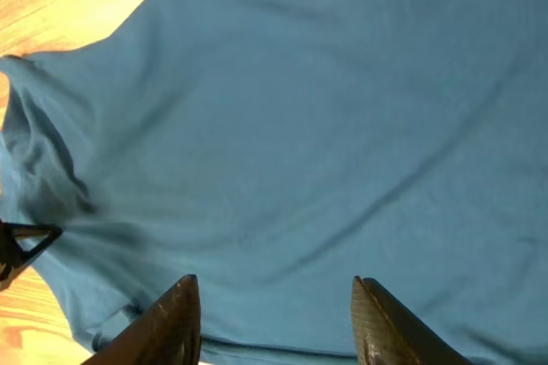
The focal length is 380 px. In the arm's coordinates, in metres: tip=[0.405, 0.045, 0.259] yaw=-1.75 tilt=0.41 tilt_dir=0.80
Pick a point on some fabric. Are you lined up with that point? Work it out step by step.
Fabric: at (350, 112)
Going straight down, the gripper lands at: (385, 137)
Error right in the image: about -0.032 m
Error up in the image: about 0.022 m
Image right, in the arm's axes = (cos(yaw), sin(yaw)) = (cos(-1.75), sin(-1.75)) = (-0.178, -0.984)
Image up, in the arm's axes = (-sin(yaw), cos(yaw)) = (0.984, -0.178)
Move = error right * image right + error up * image up = -0.032 * (-0.178, -0.984) + 0.022 * (0.984, -0.178) = (0.027, 0.028) m
New position = tip + move = (0.405, 0.045) + (0.027, 0.028) = (0.432, 0.073) m
Distance to move = sqrt(0.027^2 + 0.028^2) = 0.039 m
Lined up (within 0.02 m)? 0.039 >= 0.02, so no
